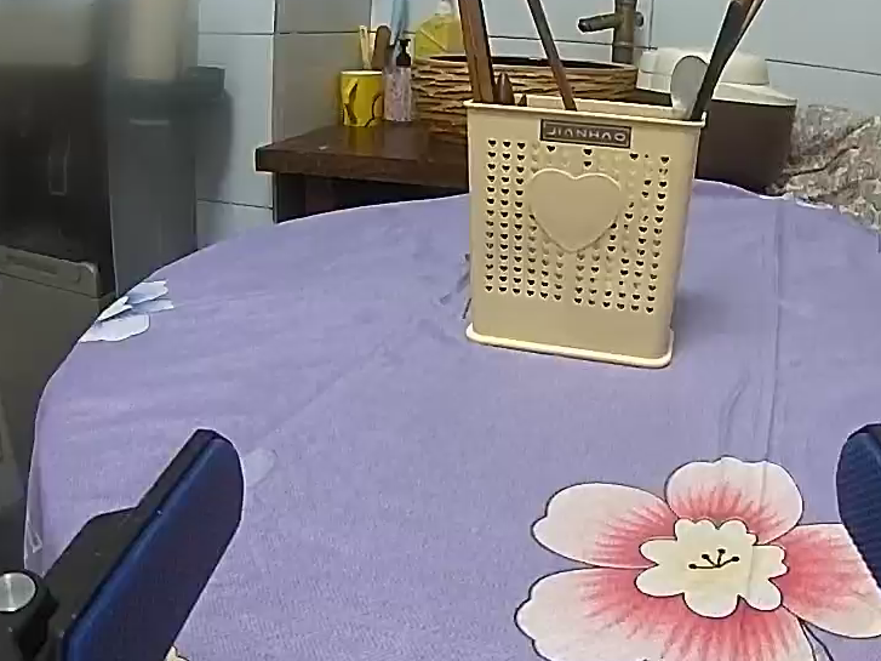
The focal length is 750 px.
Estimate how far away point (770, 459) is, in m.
0.356
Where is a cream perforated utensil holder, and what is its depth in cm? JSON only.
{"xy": [581, 197], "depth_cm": 43.8}
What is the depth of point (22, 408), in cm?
110.1
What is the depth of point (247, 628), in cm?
22.2
